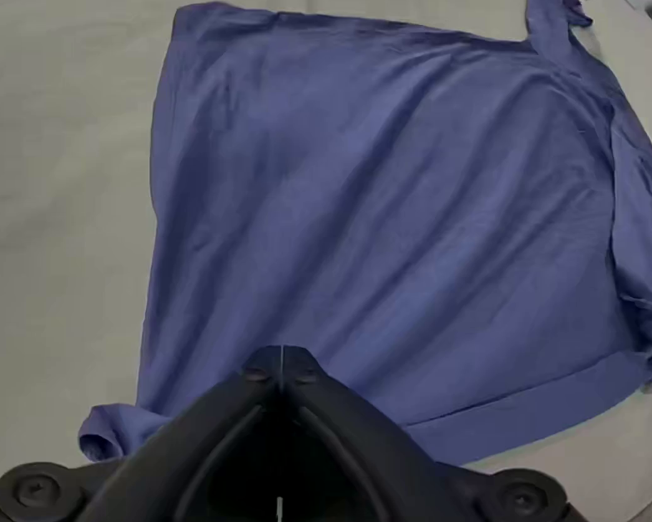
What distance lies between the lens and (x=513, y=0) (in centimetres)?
36.7

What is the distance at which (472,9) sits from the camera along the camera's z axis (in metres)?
0.333

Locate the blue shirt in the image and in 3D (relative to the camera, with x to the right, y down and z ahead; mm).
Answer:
(386, 186), at (44, -52, 247)

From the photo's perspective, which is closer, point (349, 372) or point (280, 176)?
point (349, 372)

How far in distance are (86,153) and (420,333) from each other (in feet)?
0.861

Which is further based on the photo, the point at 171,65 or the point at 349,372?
the point at 171,65

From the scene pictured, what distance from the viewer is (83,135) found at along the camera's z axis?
207 mm

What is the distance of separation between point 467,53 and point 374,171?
187 millimetres

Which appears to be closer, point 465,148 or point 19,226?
point 19,226

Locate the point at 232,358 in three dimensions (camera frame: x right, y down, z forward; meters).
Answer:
(-0.054, 0.060, 0.204)

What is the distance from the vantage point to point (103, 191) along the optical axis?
0.201 m

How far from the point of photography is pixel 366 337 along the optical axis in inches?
8.81

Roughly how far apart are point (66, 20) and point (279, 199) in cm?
29.9

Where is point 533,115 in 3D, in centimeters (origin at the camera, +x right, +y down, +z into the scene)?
(20.7, -13.1, 28.9)

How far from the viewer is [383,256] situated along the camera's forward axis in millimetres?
238

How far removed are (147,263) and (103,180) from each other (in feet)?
0.226

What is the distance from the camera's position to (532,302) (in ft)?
0.828

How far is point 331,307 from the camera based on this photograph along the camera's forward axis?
0.225 m
